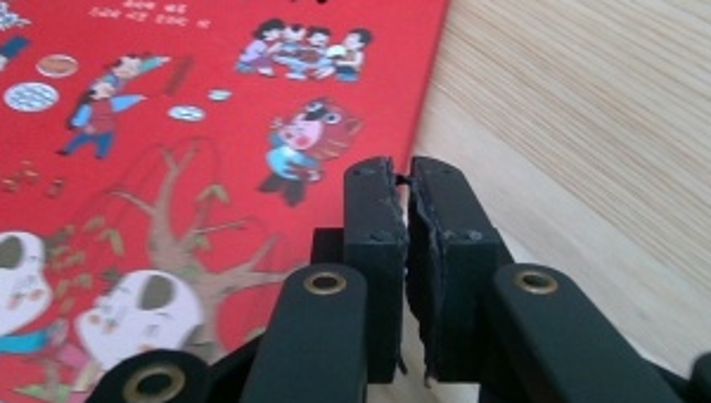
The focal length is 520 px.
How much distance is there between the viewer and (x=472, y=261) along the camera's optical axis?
0.073 meters

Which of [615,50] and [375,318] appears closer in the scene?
[375,318]

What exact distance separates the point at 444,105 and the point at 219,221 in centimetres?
7.0

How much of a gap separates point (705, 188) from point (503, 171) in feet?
0.153

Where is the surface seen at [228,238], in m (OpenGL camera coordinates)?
(-0.025, -0.007, -0.104)

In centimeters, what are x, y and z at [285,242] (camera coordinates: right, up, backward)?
(-1.4, -0.8, -10.2)

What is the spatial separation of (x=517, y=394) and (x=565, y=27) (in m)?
0.120

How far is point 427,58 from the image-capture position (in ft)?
0.449

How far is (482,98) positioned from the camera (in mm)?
141

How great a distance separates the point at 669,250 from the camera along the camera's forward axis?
116 millimetres

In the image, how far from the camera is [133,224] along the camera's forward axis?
107 millimetres

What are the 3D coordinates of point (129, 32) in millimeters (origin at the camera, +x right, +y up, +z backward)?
(-67, 50, -149)

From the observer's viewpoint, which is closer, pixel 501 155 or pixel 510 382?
pixel 510 382

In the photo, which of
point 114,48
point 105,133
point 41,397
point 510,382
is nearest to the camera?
point 510,382

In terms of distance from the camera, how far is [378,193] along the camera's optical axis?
0.084 metres

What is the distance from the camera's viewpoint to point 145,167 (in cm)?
11.7

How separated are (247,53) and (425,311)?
8.9 cm

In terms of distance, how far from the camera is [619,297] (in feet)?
0.370

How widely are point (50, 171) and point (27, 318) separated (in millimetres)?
36

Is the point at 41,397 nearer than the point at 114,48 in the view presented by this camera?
Yes

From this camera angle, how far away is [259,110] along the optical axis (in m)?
0.124

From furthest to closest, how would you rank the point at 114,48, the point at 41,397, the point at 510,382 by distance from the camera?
the point at 114,48, the point at 41,397, the point at 510,382

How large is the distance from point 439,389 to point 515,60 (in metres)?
0.092
